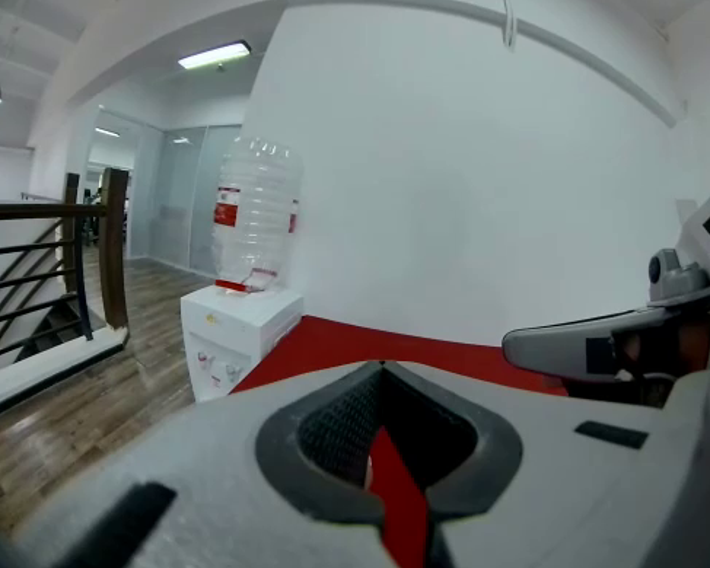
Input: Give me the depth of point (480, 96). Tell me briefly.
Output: Looks like 54.1 centimetres.
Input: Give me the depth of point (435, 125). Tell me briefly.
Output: Looks like 60.3 centimetres.
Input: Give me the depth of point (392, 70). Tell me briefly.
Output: Looks like 57.5 centimetres.
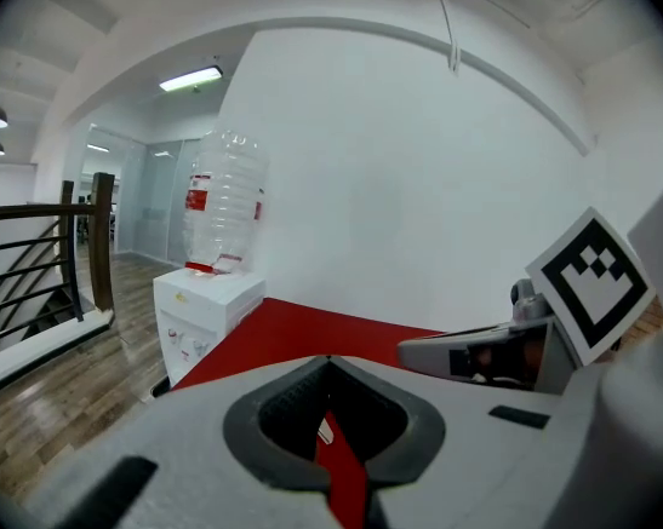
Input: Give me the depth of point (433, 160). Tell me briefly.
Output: Looks like 61.7 centimetres.
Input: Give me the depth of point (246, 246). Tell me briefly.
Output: Looks like 60.1 centimetres.
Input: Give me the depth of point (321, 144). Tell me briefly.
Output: Looks like 62.8 centimetres.
